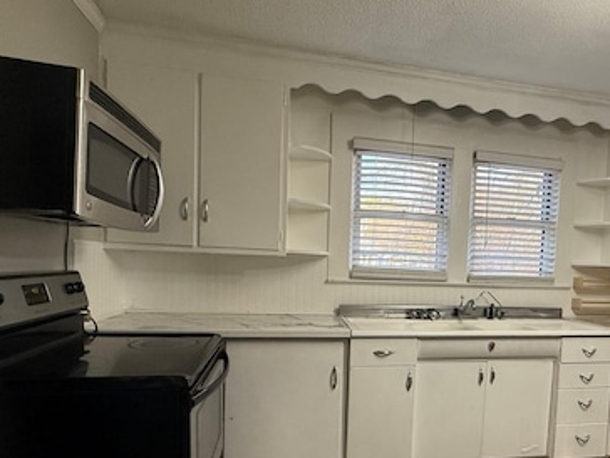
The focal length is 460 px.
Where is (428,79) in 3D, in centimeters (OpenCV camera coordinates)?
(78, -90, 288)

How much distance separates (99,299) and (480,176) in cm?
250

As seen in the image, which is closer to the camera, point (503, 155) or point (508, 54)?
point (508, 54)

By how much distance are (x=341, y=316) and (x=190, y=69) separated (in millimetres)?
1634

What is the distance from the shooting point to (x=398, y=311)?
2995mm

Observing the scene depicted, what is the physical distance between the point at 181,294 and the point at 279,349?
0.88m

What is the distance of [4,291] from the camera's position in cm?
158

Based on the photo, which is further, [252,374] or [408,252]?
[408,252]

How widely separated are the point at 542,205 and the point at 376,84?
1.53m

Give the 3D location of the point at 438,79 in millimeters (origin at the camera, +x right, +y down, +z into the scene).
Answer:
(842, -905, 2876)

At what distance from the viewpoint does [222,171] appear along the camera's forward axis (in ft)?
8.99

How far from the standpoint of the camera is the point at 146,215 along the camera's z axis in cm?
197

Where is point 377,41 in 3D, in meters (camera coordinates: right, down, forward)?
(0.42, -0.98, 2.59)

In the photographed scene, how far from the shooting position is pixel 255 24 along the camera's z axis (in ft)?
8.52

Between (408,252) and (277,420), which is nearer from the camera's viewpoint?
(277,420)

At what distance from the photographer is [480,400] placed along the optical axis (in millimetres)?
2472

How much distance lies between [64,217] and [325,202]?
66.8 inches

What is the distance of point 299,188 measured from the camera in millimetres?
3109

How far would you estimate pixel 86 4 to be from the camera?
2.55 metres

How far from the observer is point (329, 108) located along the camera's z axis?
10.2 ft

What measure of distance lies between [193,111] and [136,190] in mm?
1004
